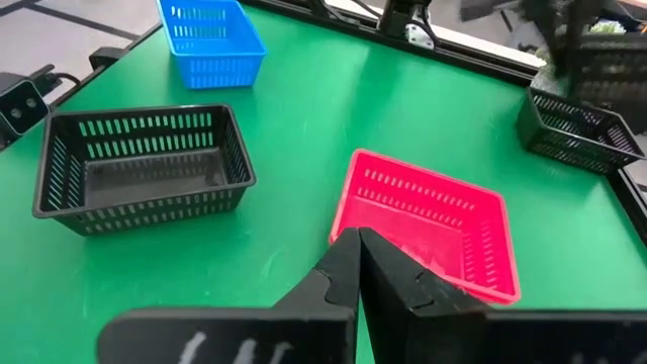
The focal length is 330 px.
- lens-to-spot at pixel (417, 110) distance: 497 mm
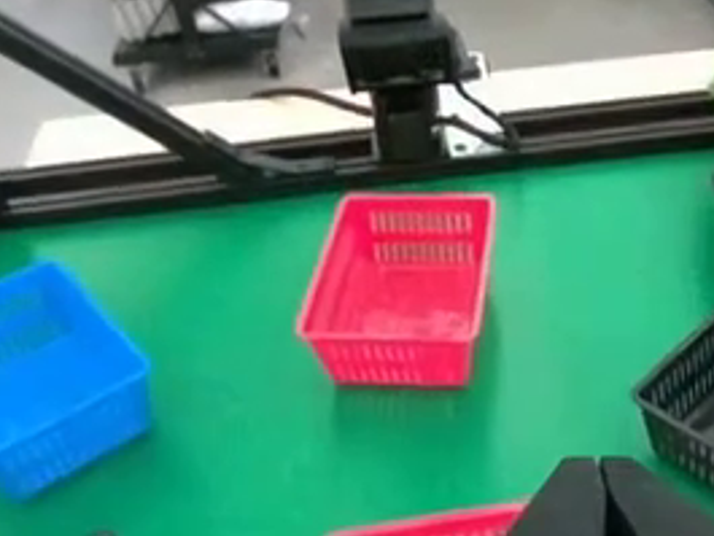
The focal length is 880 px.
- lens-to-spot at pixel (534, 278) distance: 628 mm
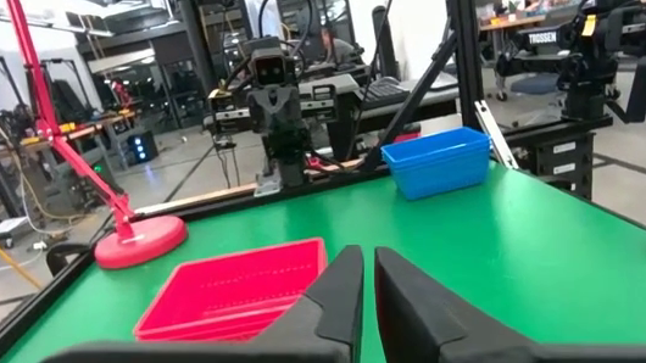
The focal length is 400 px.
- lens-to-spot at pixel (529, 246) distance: 425 mm
